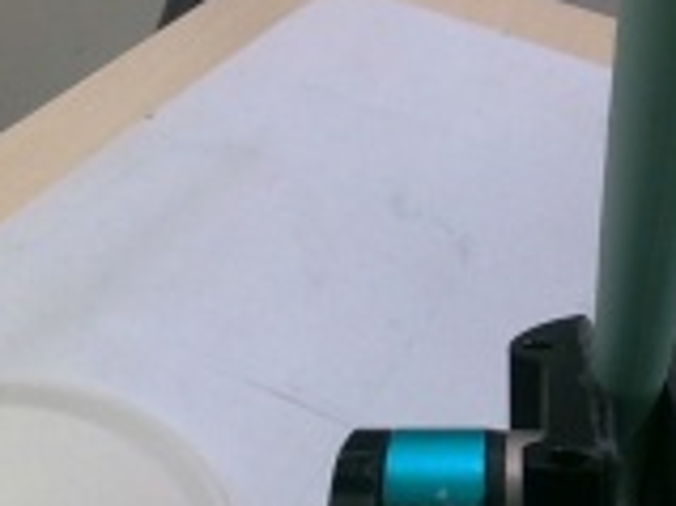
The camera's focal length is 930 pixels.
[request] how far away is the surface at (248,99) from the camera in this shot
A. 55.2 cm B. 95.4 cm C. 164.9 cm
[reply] A
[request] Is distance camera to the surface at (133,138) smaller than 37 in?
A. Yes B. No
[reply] A
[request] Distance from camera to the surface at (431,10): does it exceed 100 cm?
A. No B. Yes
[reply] A
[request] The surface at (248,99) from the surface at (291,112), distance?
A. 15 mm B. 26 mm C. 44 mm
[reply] B
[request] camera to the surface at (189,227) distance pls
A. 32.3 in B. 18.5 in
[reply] B
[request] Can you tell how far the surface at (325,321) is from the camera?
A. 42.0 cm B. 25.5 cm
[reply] A
